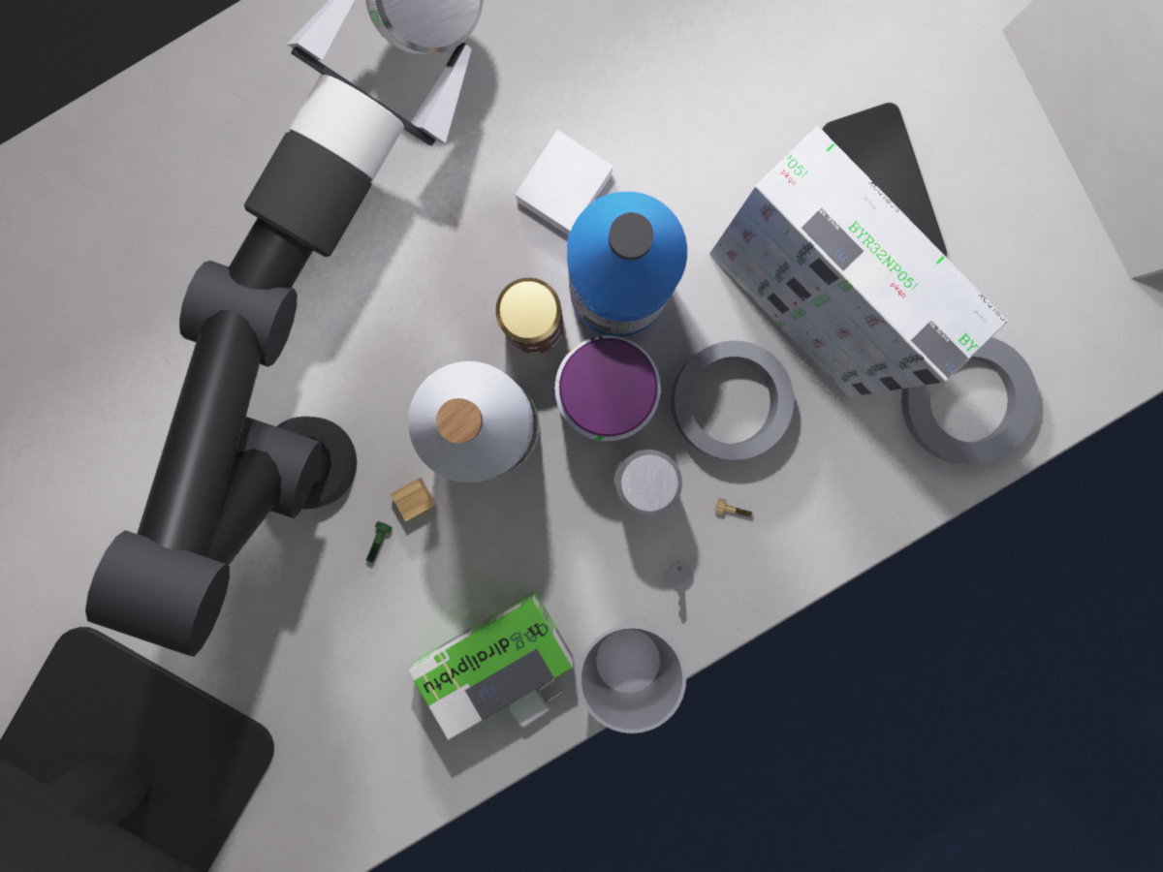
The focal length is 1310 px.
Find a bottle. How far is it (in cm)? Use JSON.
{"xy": [472, 422], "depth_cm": 87.1}
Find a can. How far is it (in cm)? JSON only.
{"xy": [647, 482], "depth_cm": 104.8}
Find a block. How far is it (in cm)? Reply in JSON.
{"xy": [563, 182], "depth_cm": 114.7}
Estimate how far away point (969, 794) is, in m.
2.073
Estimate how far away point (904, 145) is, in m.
1.174
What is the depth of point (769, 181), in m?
0.867
